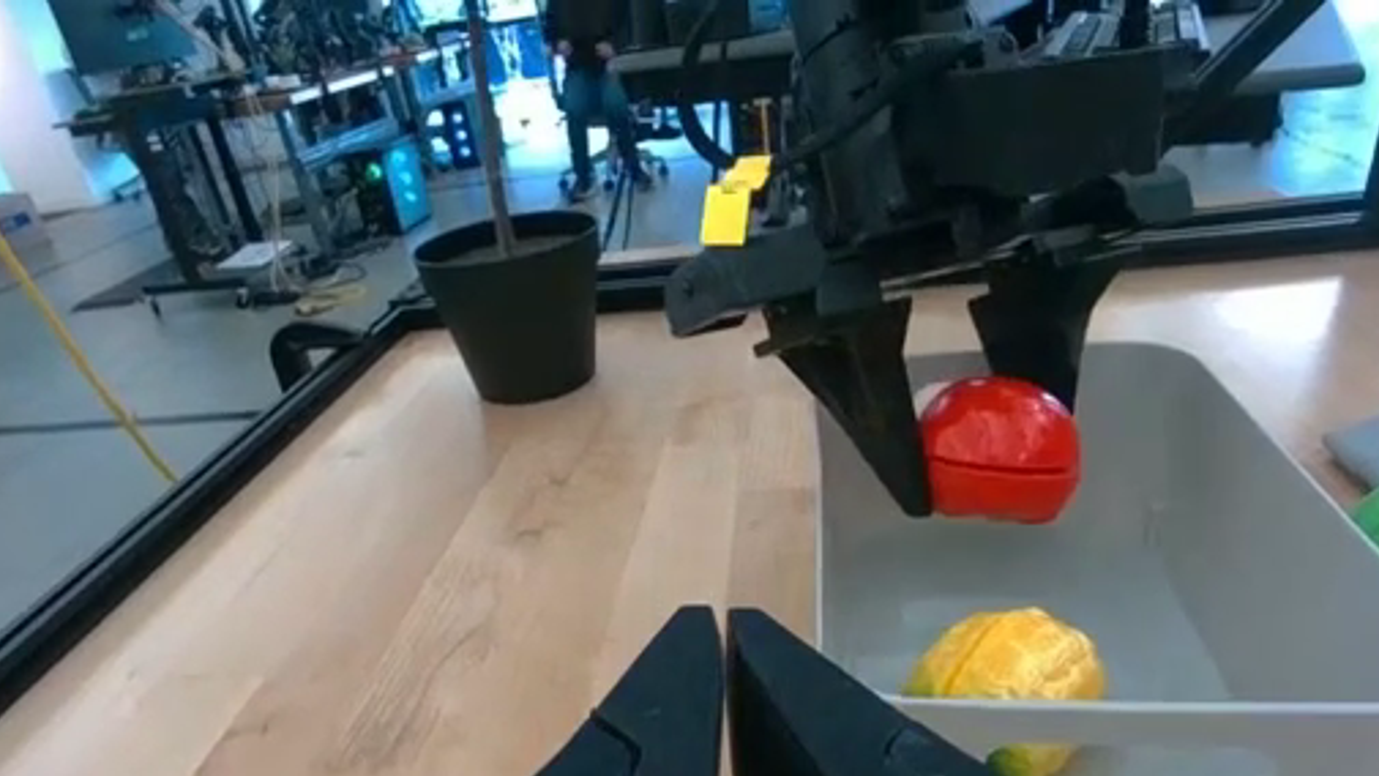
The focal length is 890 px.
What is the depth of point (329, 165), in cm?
436.5
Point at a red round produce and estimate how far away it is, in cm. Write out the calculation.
Position in the image: (1000, 449)
Opposite edges: (924, 449), (1079, 449)
Span in the image = 1079 - 924 = 155 px
True span ≈ 4.8 cm
Depth = focal length * true span / span in the image = 890 * 4.8 / 155 = 27.6 cm
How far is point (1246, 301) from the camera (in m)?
0.534
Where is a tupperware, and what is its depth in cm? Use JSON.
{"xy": [1186, 681], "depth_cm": 28.3}
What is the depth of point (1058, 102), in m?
0.237
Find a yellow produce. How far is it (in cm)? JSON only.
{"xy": [1008, 665], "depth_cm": 25.2}
